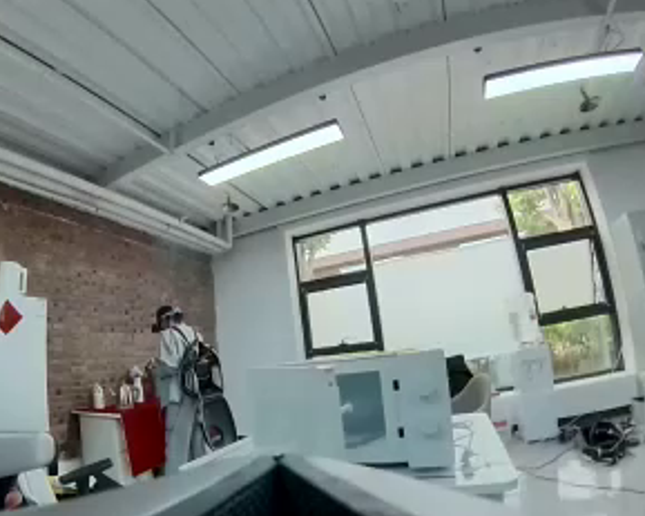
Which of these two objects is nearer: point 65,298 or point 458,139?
point 65,298

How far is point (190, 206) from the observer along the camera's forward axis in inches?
142.57

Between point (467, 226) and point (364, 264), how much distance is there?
1.215 meters

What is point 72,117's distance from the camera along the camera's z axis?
198.0 centimetres

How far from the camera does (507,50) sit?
2112 millimetres

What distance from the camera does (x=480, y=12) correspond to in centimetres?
177.5

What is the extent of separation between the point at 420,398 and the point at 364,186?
10.784 feet

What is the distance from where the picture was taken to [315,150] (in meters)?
3.080

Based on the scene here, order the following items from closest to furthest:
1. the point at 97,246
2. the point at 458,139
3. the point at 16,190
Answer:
the point at 16,190
the point at 97,246
the point at 458,139

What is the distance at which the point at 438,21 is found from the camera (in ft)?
6.074

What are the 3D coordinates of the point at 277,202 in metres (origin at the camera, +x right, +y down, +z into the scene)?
(-0.518, -0.664, 3.947)

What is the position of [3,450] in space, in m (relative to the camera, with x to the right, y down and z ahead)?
(-0.179, 0.106, 0.122)

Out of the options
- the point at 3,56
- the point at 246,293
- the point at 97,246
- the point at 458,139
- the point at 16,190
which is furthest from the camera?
the point at 246,293

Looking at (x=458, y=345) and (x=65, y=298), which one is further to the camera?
(x=458, y=345)

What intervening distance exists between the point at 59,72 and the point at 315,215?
292.2 centimetres

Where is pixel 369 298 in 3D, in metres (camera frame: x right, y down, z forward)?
(0.533, 0.448, 3.798)

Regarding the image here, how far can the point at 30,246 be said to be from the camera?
6.739ft

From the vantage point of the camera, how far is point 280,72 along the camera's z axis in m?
2.120

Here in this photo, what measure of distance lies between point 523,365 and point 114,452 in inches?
130.54

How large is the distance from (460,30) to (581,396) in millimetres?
3152

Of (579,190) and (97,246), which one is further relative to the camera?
(579,190)

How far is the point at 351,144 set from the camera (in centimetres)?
304.7

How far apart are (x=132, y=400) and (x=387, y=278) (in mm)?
2905
